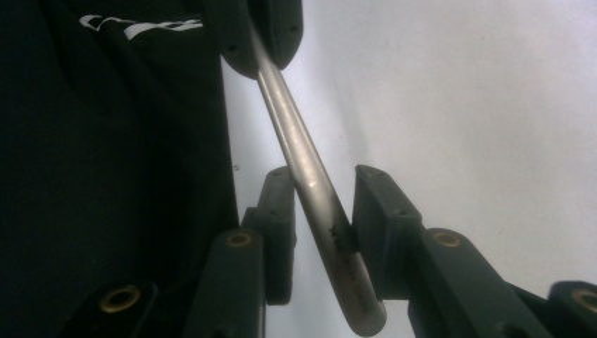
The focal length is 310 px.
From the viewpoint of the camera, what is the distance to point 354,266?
0.082m

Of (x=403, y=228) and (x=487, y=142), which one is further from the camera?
(x=487, y=142)

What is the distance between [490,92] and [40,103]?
0.779 feet

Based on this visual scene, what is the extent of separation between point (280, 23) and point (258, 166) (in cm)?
8.2

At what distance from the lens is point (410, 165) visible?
15.0cm

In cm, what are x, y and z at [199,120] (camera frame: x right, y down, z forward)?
(-6.6, -3.2, 20.3)

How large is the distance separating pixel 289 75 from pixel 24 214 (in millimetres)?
150

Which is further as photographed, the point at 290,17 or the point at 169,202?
the point at 169,202

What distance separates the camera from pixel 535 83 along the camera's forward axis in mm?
159

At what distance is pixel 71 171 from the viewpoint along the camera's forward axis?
0.161 m

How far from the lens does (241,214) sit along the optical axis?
14.7 centimetres

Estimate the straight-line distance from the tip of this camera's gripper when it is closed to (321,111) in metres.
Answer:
0.059

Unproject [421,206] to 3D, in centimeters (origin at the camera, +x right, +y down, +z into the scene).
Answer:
(5.9, 1.8, 14.6)

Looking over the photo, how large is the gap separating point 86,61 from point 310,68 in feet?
0.448

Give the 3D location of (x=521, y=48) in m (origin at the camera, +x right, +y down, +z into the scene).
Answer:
(0.120, -0.065, 0.163)

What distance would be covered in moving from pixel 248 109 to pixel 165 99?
0.076 metres

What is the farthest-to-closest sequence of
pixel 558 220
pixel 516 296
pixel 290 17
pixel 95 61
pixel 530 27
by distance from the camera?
pixel 95 61 → pixel 530 27 → pixel 558 220 → pixel 290 17 → pixel 516 296

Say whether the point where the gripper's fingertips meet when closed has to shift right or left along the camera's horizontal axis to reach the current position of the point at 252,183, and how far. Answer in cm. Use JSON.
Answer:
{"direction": "left", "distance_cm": 3.1}

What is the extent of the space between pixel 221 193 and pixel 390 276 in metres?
0.120

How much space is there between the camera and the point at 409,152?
0.499 feet

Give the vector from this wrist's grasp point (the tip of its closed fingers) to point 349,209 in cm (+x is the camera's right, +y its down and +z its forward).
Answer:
(1.6, 1.2, 3.3)

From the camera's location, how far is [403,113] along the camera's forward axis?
0.157 meters

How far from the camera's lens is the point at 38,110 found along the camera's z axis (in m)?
0.160

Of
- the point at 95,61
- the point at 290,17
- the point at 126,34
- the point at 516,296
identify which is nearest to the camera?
the point at 516,296

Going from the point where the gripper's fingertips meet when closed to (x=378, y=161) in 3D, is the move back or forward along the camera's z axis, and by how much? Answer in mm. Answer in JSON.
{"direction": "forward", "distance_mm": 39}

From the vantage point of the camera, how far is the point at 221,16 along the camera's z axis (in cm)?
7.8
